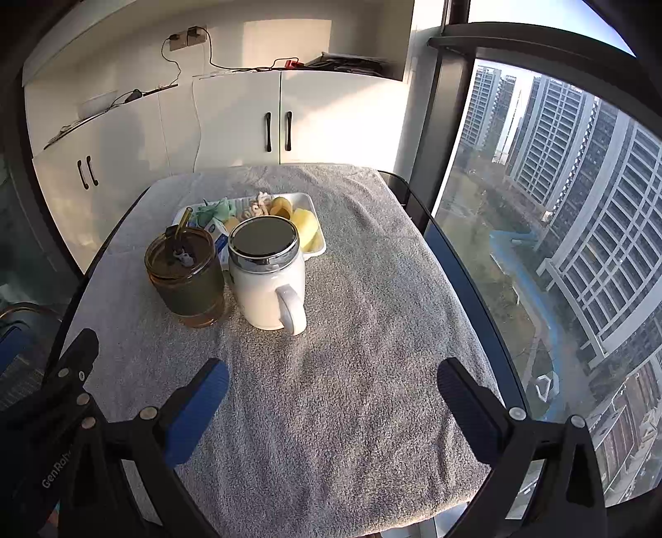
Input: Work out how far the spot at (360, 408) is from the camera's viewpoint. Reply in plain English.
Output: The photo places the spot at (360, 408) at a depth of 25.8 cm.
Input: I need to know which of the spot at (115, 263) and the steel lid located at (265, 239) is farther from the camera. Reply in plain English.
Output: Of the spot at (115, 263) and the steel lid located at (265, 239), the one sitting further away is the spot at (115, 263).
Input: Looking at this photo, what's the depth of the spot at (300, 81)? Reply in plain English.
Output: The distance between the lens and the spot at (300, 81) is 54.1 cm.
Input: Give the depth of the straw located at (183, 221) relative to the camera. Reply in plain English.
Output: Measured from the camera, the straw located at (183, 221) is 22.6 cm away.
Input: Guess how far the green cloth located at (215, 210) is from the lens. Reply in plain English.
Output: From the lens, the green cloth located at (215, 210) is about 36.7 cm away.
